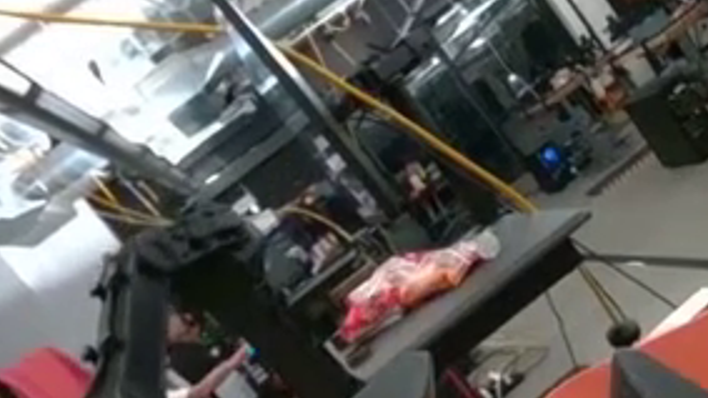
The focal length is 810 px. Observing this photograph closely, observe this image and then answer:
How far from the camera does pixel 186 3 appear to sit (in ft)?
14.703

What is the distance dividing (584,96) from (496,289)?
14.703 ft

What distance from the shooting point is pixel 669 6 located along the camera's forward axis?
464.0 centimetres

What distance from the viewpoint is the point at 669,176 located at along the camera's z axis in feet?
15.780

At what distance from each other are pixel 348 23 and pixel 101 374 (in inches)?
189.91

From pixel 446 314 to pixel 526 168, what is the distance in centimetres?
439.8

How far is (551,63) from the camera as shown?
204.21 inches

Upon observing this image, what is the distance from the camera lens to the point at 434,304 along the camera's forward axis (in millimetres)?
1147

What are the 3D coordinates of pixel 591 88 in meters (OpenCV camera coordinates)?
(1.570, -0.725, 5.221)

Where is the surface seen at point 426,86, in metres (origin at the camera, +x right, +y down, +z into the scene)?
(0.484, -0.725, 5.272)

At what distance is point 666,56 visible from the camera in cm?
476.1

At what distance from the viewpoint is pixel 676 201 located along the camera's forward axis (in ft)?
13.908

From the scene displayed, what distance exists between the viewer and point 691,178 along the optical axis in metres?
4.436

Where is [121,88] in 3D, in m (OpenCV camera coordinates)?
(-1.327, -0.632, 4.933)

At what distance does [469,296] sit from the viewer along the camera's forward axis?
1.067 metres

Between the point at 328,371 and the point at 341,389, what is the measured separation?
2.0 centimetres
